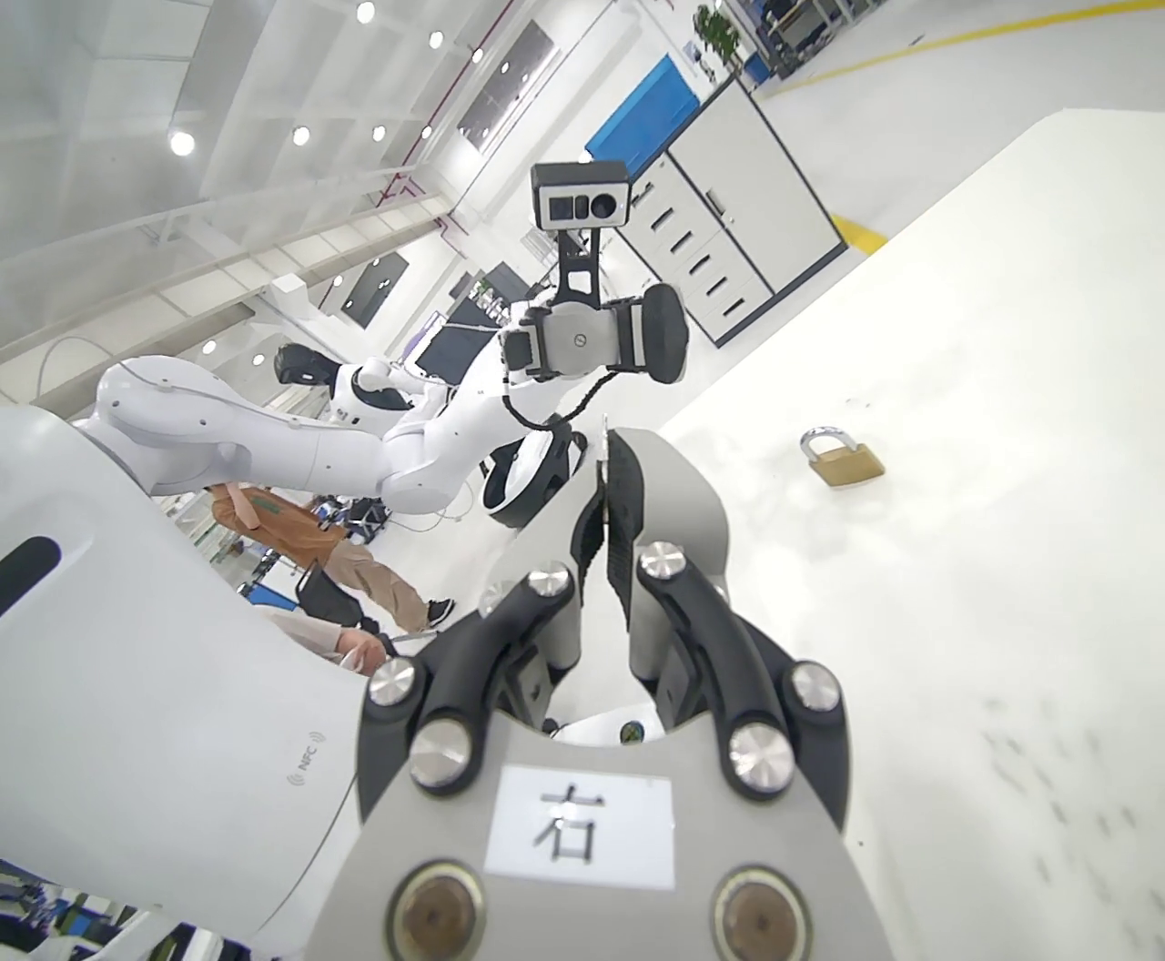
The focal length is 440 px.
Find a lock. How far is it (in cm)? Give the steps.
Pixel: (840, 459)
Edges: (820, 477), (856, 441)
Span in pixels = √((856 − 820)² + (477 − 441)²) = 51 px
True span ≈ 4.0 cm
Depth = focal length × true span / span in pixels = 440 × 4.0 / 51 = 34.5 cm
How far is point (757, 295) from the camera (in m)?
2.052
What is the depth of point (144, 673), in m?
0.277
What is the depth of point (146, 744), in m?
0.260
